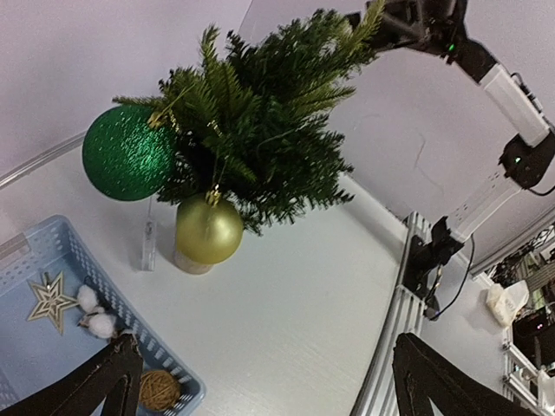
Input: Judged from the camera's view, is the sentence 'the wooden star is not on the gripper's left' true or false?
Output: False.
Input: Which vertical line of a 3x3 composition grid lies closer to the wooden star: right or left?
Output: Left.
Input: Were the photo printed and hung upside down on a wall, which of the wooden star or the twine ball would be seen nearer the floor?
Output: The wooden star.
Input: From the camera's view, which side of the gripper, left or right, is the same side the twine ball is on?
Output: Left.
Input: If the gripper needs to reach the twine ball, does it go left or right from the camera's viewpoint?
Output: Left.
